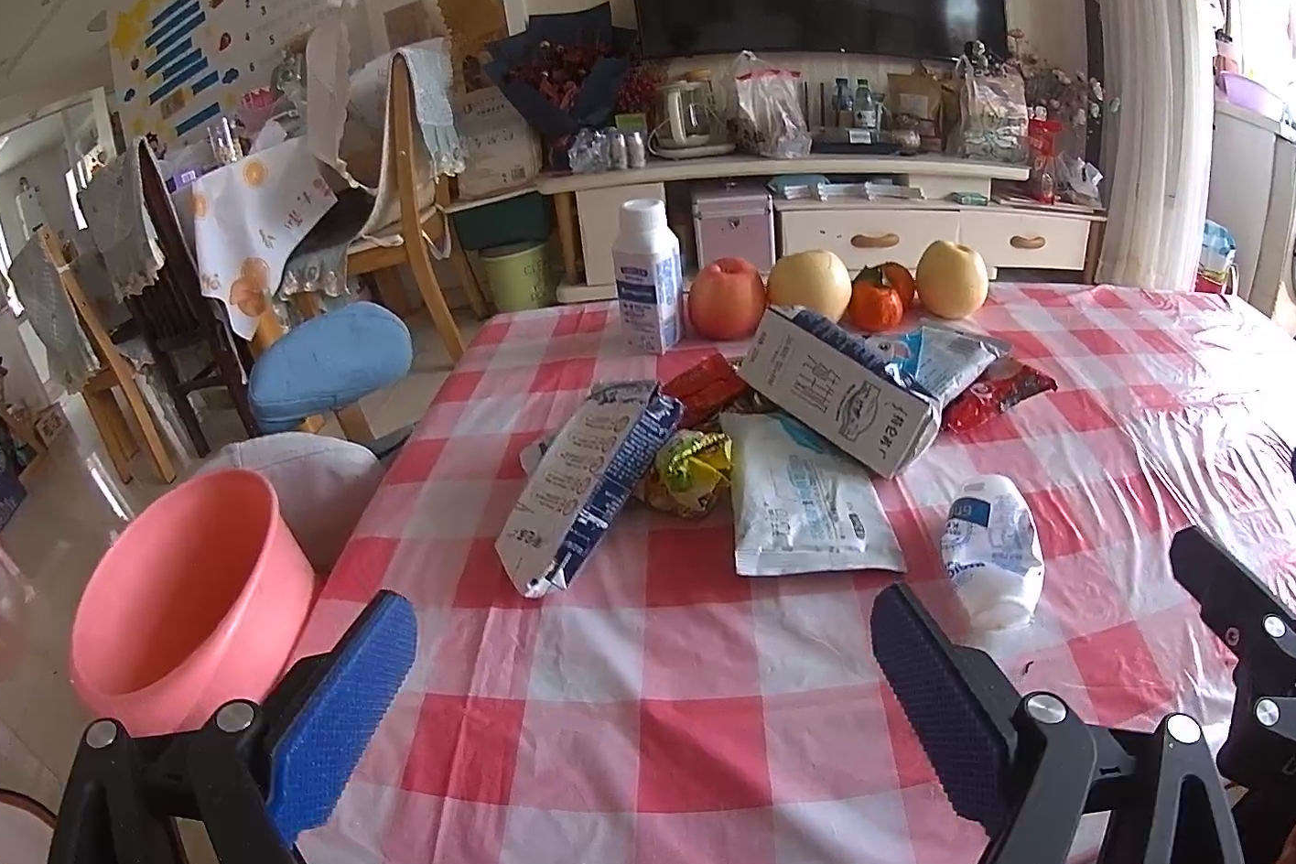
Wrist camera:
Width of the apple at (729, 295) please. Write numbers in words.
Seven centimetres.
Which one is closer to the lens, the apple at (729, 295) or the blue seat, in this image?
The apple.
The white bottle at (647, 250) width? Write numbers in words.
Six centimetres.
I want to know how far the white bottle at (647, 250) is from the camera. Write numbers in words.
Forty-five centimetres.
